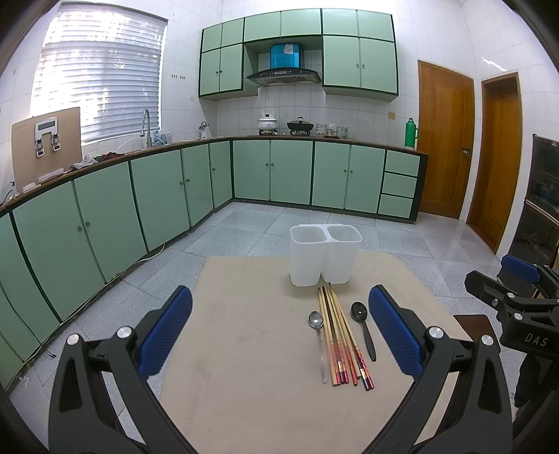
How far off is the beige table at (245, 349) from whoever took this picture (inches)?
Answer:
12.7
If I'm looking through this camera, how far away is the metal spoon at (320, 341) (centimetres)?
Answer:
34.0
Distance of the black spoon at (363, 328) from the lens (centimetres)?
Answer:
35.1
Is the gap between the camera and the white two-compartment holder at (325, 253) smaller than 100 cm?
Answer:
Yes.
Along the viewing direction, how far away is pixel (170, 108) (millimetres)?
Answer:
1884
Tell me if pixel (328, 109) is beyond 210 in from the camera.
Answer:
No.
